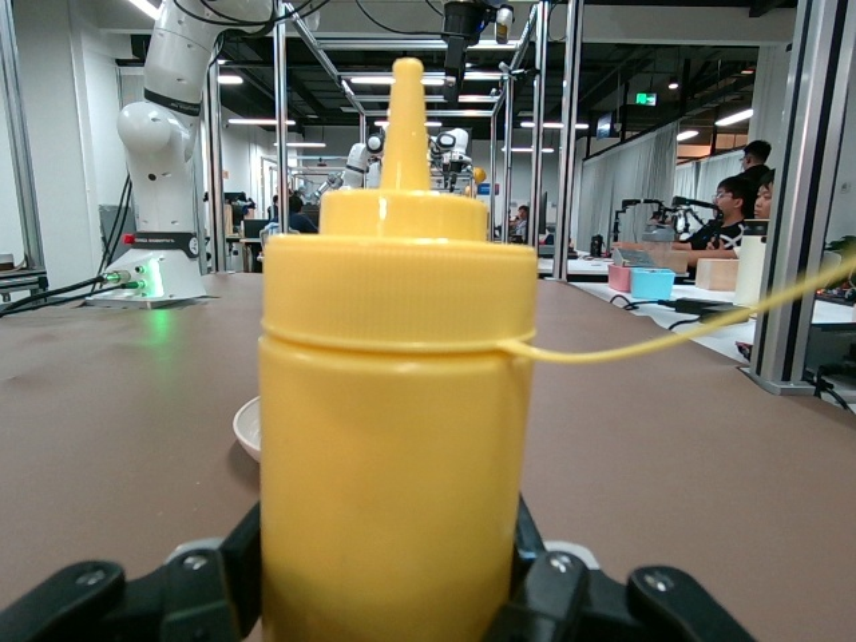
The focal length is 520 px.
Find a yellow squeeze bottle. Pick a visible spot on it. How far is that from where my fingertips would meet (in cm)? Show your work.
Where the fingertips would meet: at (397, 511), depth: about 16.4 cm
Yellow squeeze bottle: at (393, 400), depth: about 8.9 cm
Ahead = object depth - fingertip depth = 8.9 - 16.4 = -7.5 cm
Right of the fingertips: about 0.4 cm
Down from the fingertips: about -4.7 cm
Distance = sqrt(ahead^2 + right^2 + down^2) = sqrt((-7.5)^2 + 0.4^2 + (-4.7)^2) = 8.9 cm
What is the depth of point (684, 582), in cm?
10.4
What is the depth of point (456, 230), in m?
0.10
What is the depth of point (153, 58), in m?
1.01
